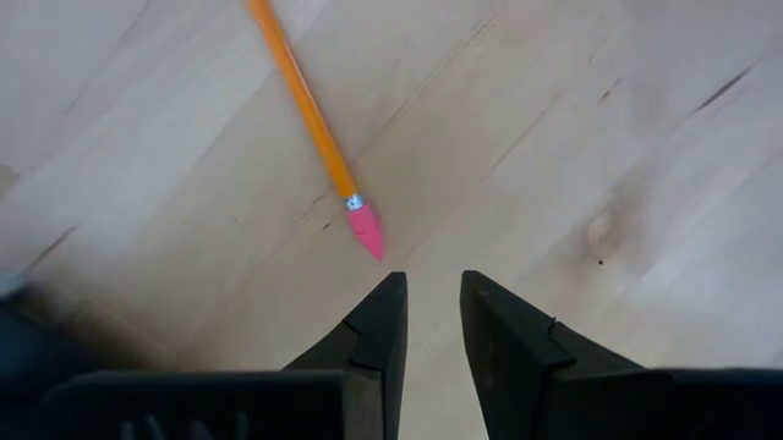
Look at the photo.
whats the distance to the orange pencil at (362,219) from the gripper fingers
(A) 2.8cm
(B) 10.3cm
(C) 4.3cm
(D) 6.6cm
D

